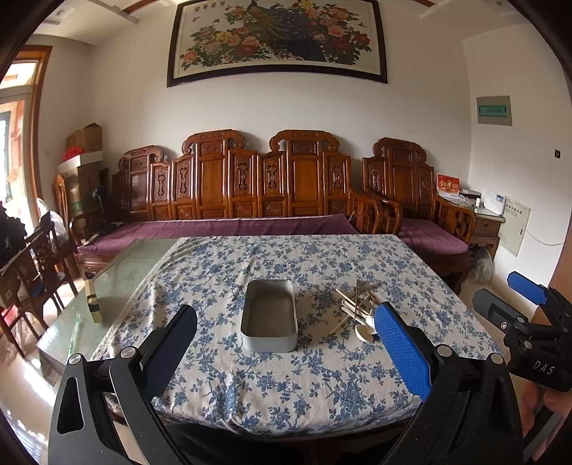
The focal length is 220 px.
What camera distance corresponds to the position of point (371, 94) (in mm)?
1370

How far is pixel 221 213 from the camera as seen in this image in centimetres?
161.7

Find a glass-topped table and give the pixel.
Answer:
(118, 283)

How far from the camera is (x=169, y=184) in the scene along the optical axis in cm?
156.4

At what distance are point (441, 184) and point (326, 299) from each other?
1735 mm

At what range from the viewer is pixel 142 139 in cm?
147.3

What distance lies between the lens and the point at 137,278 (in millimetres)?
667

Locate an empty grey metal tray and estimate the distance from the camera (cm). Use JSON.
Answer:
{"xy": [269, 316], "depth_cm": 54.3}

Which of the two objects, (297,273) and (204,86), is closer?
(297,273)

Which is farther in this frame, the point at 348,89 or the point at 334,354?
the point at 348,89

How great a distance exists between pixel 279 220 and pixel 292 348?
3.838 ft

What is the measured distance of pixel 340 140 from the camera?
5.046 ft

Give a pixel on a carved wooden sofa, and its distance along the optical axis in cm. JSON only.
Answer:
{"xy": [272, 186], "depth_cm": 158.4}

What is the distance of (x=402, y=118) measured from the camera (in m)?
1.435

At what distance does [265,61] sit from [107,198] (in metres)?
1.754

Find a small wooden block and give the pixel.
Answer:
(94, 304)

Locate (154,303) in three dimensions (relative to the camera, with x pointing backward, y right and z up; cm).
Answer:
(-54.2, -38.3, -17.6)

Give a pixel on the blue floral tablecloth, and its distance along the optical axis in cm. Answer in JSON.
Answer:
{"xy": [286, 386], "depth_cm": 35.7}

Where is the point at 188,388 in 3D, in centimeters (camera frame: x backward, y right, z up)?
(-33.4, -19.1, -28.5)

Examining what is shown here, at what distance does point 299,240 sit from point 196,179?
1073 mm

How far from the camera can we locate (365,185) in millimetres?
1587
